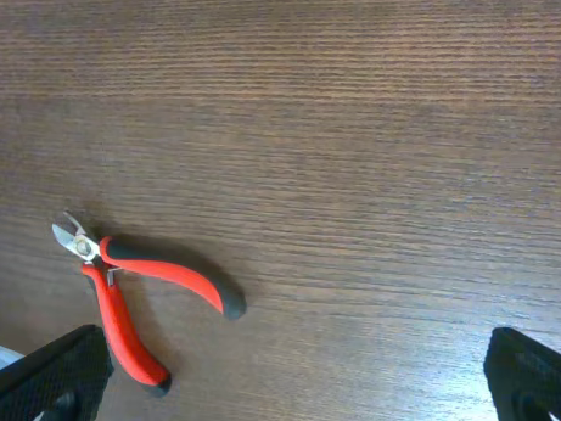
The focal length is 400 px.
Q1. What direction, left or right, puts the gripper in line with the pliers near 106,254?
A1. Pretty sure it's left.

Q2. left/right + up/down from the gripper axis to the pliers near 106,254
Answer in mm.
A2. The gripper should go 97 mm left and 39 mm down.

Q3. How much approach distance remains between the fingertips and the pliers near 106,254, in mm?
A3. 101 mm from the fingertips.

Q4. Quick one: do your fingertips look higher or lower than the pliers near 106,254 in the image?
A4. The fingertips are lower in the image.

